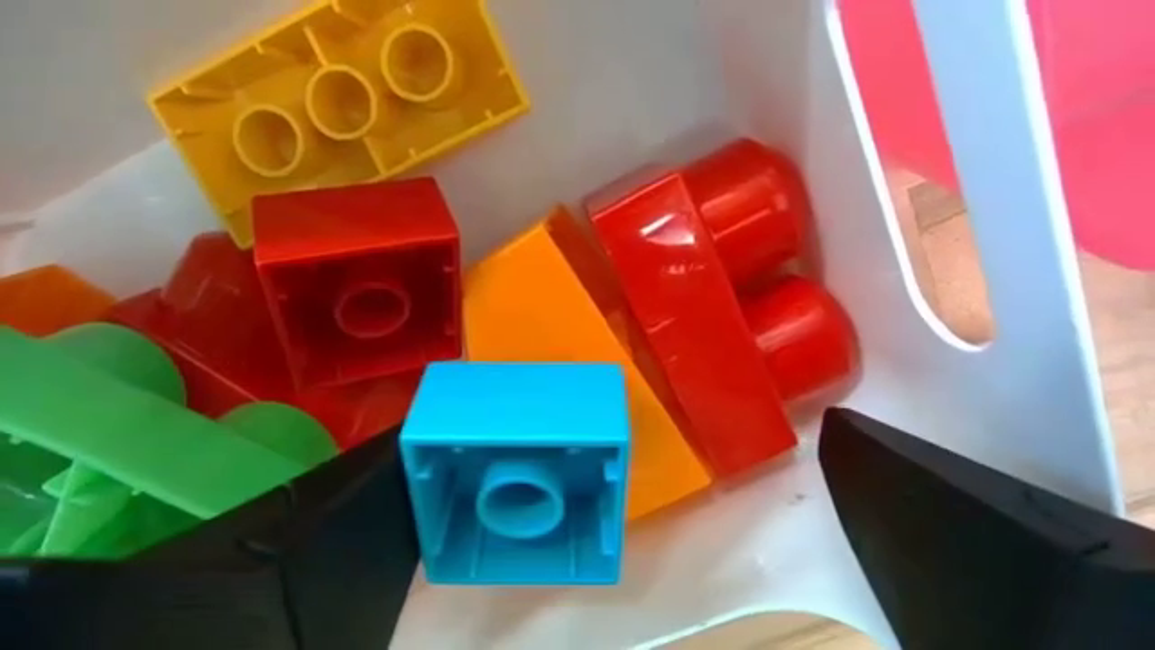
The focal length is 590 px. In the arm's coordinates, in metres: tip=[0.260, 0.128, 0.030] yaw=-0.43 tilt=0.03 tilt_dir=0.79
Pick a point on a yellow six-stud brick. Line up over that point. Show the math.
Yellow six-stud brick: at (343, 109)
Going straight down, the gripper lands at: (633, 415)
Offset right in the image: about -0.055 m
Offset up in the image: about 0.057 m
Image right, in the arm's axes = (cos(yaw), sin(yaw)) = (cos(-0.43), sin(-0.43)) = (0.909, -0.417)
Image up, in the arm's axes = (-sin(yaw), cos(yaw)) = (0.417, 0.909)
Move = offset right * image right + offset up * image up = -0.055 * (0.909, -0.417) + 0.057 * (0.417, 0.909) = (-0.026, 0.075) m
Target = tip + move = (0.260, 0.128) + (-0.026, 0.075) = (0.234, 0.203) m
Length of the move = sqrt((-0.026)^2 + 0.075^2) = 0.079 m
Lined up already (within 0.02 m)? 0.079 >= 0.02, so no
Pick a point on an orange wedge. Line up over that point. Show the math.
Orange wedge: at (542, 311)
Going straight down, the gripper lands at: (633, 415)
Offset right in the image: about -0.017 m
Offset up in the image: about 0.021 m
Image right, in the arm's axes = (cos(yaw), sin(yaw)) = (cos(-0.43), sin(-0.43)) = (0.909, -0.417)
Image up, in the arm's axes = (-sin(yaw), cos(yaw)) = (0.417, 0.909)
Move = offset right * image right + offset up * image up = -0.017 * (0.909, -0.417) + 0.021 * (0.417, 0.909) = (-0.007, 0.026) m
Target = tip + move = (0.260, 0.128) + (-0.007, 0.026) = (0.253, 0.154) m
Length of the move = sqrt((-0.007)^2 + 0.026^2) = 0.027 m
Lined up already (within 0.02 m)? 0.027 >= 0.02, so no
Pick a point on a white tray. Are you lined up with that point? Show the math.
White tray: at (1029, 271)
Going straight down, the gripper lands at: (633, 415)
Offset right in the image: about 0.042 m
Offset up in the image: about 0.037 m
Image right, in the arm's axes = (cos(yaw), sin(yaw)) = (cos(-0.43), sin(-0.43)) = (0.909, -0.417)
Image up, in the arm's axes = (-sin(yaw), cos(yaw)) = (0.417, 0.909)
Move = offset right * image right + offset up * image up = 0.042 * (0.909, -0.417) + 0.037 * (0.417, 0.909) = (0.054, 0.016) m
Target = tip + move = (0.260, 0.128) + (0.054, 0.016) = (0.314, 0.144) m
Length of the move = sqrt(0.054^2 + 0.016^2) = 0.056 m
Lined up (within 0.02 m)? 0.056 >= 0.02, so no
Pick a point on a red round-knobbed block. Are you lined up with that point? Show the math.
Red round-knobbed block: at (724, 287)
Going straight down, the gripper lands at: (633, 415)
Offset right in the image: about 0.017 m
Offset up in the image: about 0.024 m
Image right, in the arm's axes = (cos(yaw), sin(yaw)) = (cos(-0.43), sin(-0.43)) = (0.909, -0.417)
Image up, in the arm's axes = (-sin(yaw), cos(yaw)) = (0.417, 0.909)
Move = offset right * image right + offset up * image up = 0.017 * (0.909, -0.417) + 0.024 * (0.417, 0.909) = (0.025, 0.015) m
Target = tip + move = (0.260, 0.128) + (0.025, 0.015) = (0.285, 0.143) m
Length of the move = sqrt(0.025^2 + 0.015^2) = 0.029 m
Lined up (within 0.02 m)? 0.029 >= 0.02, so no
